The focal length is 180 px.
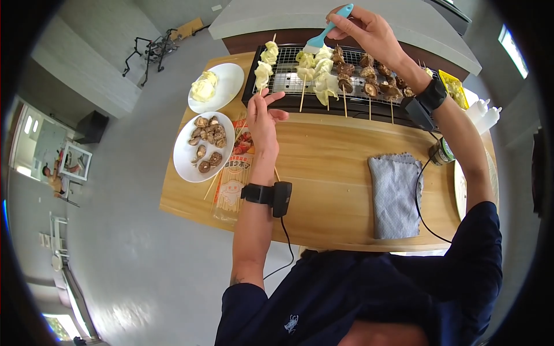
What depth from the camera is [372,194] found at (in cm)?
35.4

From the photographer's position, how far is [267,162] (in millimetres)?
345

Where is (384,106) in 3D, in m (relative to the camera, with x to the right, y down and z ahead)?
(0.264, -0.160, 0.346)

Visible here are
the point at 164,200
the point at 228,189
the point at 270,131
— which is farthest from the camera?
the point at 164,200

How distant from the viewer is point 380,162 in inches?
14.15

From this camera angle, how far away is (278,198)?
1.125 ft

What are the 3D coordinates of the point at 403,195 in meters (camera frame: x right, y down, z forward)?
(0.300, 0.053, 0.331)

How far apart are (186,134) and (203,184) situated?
16.3cm

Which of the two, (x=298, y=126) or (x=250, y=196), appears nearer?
(x=250, y=196)

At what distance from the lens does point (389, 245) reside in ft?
0.991

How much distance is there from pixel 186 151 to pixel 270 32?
534 millimetres

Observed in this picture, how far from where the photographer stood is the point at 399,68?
0.599 feet

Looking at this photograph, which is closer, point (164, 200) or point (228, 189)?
point (228, 189)

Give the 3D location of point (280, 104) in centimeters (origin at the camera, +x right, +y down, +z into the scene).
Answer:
(1.5, -20.1, 49.6)

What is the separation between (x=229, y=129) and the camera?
0.438 meters

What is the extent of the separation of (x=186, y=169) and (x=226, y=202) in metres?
0.160

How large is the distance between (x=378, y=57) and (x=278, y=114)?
24.1cm

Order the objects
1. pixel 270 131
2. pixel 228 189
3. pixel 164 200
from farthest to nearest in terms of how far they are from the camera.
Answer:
pixel 164 200 > pixel 228 189 > pixel 270 131

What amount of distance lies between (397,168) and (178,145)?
59.0 cm

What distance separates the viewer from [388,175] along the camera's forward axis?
34.7 centimetres

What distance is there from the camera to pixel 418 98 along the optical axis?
19.9 centimetres

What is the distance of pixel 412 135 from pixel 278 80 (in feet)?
1.438

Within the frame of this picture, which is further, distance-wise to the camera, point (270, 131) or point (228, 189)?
point (228, 189)
